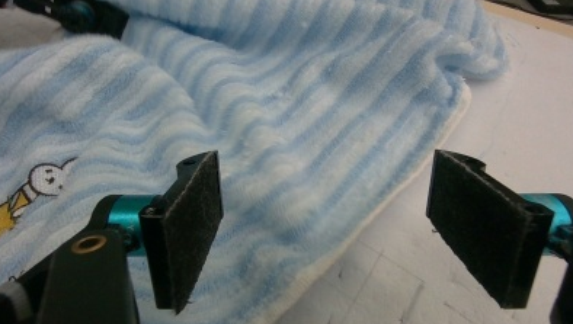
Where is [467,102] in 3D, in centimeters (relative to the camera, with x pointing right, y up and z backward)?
(11.1, 3.7, -19.0)

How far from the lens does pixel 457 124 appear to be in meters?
0.185

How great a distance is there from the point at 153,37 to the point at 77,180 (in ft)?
0.396

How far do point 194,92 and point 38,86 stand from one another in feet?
0.251

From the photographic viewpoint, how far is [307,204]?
131mm

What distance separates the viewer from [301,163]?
0.513 ft

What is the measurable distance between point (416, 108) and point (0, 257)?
0.203 m

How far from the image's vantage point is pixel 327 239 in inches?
5.19

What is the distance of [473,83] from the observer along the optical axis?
0.697 ft

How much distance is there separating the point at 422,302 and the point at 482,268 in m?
0.059

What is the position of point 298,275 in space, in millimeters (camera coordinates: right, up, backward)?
(5, -41, -114)

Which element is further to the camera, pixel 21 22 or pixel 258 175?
pixel 21 22

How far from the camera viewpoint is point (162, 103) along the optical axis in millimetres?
176

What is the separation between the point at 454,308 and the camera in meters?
0.124

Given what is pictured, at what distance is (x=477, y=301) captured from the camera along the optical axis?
4.95 inches

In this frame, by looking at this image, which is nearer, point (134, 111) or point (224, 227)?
point (224, 227)

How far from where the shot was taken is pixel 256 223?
0.433 ft

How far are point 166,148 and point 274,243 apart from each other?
73 millimetres

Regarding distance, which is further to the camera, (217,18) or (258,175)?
(217,18)

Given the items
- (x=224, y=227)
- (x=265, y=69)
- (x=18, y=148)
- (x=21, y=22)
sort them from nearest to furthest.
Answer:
(x=224, y=227) → (x=18, y=148) → (x=265, y=69) → (x=21, y=22)

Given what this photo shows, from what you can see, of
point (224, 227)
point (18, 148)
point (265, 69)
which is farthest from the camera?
point (265, 69)

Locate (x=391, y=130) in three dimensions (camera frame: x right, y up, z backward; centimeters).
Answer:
(5.8, 1.8, -17.2)

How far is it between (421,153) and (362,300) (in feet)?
0.271
